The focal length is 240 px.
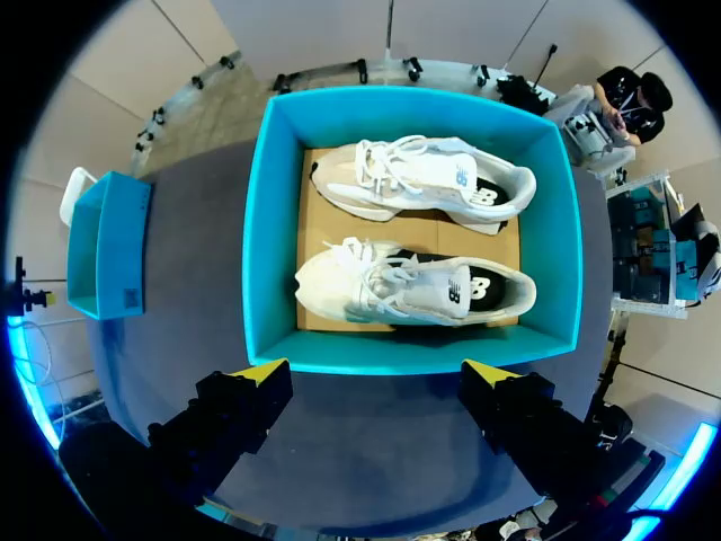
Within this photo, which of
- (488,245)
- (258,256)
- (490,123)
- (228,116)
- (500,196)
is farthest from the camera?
(228,116)

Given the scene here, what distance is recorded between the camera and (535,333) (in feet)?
0.916

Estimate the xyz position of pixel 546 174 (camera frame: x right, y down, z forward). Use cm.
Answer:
(23.9, -14.5, 24.7)

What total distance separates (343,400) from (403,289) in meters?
0.226

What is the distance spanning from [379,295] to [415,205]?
11.6 cm

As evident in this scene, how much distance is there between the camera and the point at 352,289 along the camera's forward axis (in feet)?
0.848

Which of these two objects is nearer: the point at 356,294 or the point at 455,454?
the point at 356,294

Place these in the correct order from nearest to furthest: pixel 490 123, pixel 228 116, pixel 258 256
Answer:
1. pixel 258 256
2. pixel 490 123
3. pixel 228 116

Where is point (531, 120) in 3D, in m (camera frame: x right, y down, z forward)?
(0.200, -0.204, 0.207)

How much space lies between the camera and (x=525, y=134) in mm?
242

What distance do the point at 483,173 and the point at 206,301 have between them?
0.491 m

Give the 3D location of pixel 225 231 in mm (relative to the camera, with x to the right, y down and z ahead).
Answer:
(-256, -78, 340)

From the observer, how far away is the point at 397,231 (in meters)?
0.337

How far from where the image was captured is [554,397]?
0.349 metres

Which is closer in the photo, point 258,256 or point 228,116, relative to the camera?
point 258,256

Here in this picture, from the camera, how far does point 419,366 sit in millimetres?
205

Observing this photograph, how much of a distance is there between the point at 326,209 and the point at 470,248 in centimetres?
22.3

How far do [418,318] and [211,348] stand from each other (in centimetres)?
37.0

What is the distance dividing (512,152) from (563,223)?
15.5 cm

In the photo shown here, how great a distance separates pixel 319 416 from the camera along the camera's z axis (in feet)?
1.130

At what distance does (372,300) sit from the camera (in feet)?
0.818

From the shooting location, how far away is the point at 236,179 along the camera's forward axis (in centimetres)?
33.9
